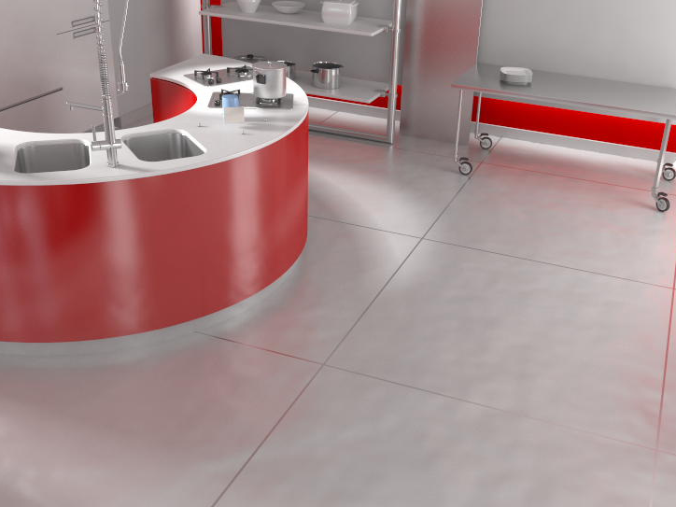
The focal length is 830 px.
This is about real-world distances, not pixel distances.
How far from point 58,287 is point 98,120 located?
3.17 m

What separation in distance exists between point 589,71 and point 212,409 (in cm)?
408

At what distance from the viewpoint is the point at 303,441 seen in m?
3.39

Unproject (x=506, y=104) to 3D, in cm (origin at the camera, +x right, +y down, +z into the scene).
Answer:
(140, -124, 680)

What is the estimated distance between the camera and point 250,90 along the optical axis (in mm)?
4785

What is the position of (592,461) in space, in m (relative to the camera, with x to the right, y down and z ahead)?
(1.02, 0.84, 3.30)

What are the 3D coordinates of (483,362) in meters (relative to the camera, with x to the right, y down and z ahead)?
(0.69, 0.52, 3.91)

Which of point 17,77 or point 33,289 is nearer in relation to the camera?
point 33,289

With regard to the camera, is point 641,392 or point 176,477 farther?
point 641,392

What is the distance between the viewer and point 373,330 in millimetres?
4142

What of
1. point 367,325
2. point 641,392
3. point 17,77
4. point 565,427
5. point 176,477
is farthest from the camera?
point 17,77

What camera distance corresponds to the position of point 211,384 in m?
3.72

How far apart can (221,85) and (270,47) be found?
2399mm

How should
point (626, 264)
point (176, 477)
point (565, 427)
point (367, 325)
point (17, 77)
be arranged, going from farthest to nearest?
point (17, 77)
point (626, 264)
point (367, 325)
point (565, 427)
point (176, 477)

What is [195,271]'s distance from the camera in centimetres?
392

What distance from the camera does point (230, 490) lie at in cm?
313

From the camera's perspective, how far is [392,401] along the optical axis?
11.9ft

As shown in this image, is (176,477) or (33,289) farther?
(33,289)

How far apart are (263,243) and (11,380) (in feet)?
4.28

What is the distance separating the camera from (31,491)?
10.2 feet

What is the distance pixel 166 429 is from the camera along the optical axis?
11.3 feet

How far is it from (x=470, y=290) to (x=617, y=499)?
163 centimetres

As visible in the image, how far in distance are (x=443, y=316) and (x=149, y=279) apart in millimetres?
1486
